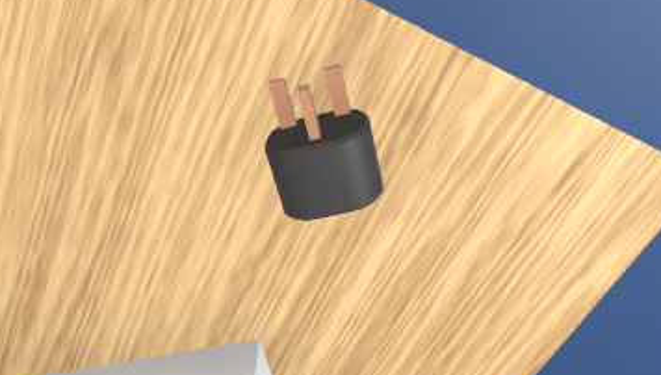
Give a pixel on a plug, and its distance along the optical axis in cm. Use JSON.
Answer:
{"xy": [322, 155], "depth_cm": 24.9}

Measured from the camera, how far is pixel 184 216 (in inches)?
11.69

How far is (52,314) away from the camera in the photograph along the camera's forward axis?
1.048 ft

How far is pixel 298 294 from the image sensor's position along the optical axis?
316 mm

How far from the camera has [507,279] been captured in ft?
1.029

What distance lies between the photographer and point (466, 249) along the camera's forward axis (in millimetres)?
306

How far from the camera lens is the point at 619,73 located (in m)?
0.273
